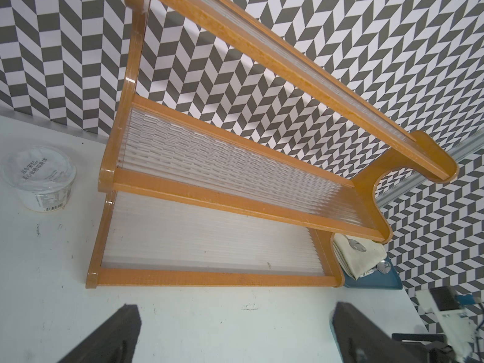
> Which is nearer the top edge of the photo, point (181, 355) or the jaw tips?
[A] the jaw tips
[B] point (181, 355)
A
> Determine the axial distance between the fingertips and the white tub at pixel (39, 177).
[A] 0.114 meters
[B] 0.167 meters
B
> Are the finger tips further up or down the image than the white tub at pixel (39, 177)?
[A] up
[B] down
B
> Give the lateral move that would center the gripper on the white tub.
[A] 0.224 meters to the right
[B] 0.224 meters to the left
B
